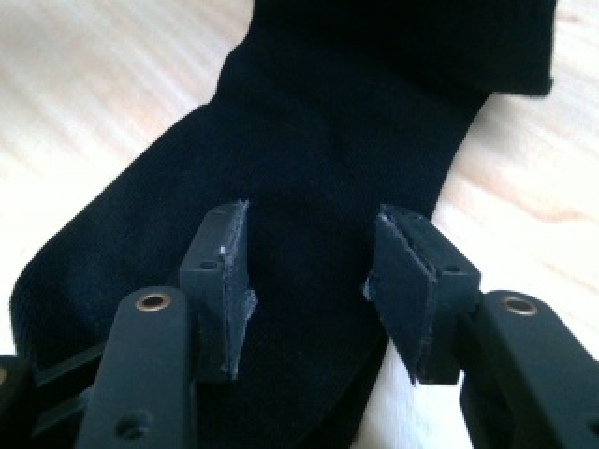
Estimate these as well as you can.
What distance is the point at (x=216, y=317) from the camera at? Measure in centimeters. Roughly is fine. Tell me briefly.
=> The point at (x=216, y=317) is at a depth of 7 cm.
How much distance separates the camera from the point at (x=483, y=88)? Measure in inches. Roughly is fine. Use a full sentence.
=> The point at (x=483, y=88) appears at a camera distance of 6 in.
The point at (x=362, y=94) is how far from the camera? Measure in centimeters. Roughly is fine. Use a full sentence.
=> The distance from the camera to the point at (x=362, y=94) is 13 cm.
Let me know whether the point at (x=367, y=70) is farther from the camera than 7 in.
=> No
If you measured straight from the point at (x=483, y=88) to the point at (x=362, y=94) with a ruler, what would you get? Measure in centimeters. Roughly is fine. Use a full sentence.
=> The direct distance between the point at (x=483, y=88) and the point at (x=362, y=94) works out to 4 cm.
